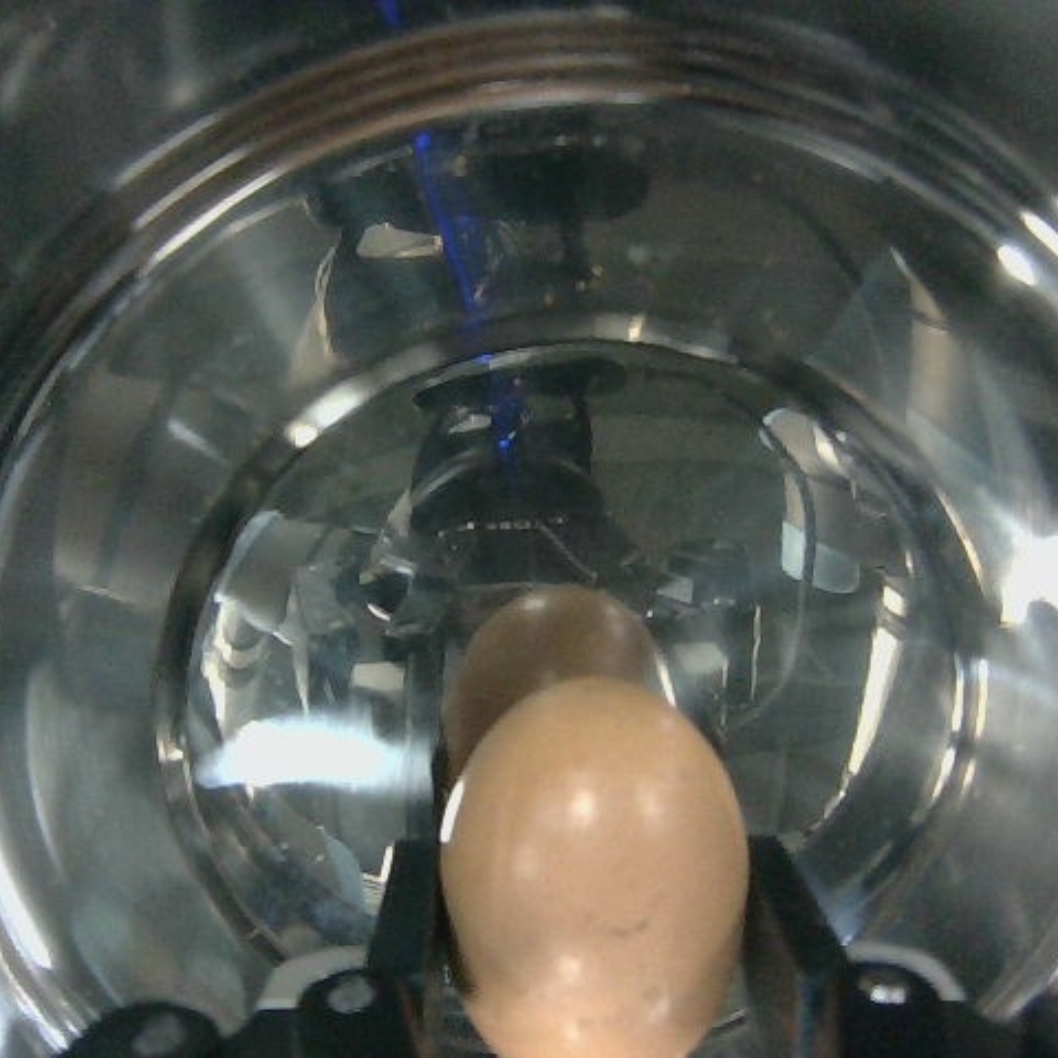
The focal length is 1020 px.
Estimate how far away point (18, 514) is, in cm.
16.4
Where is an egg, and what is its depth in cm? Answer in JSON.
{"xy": [596, 858], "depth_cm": 11.2}
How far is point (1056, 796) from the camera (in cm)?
16.8
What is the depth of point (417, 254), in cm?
13.8
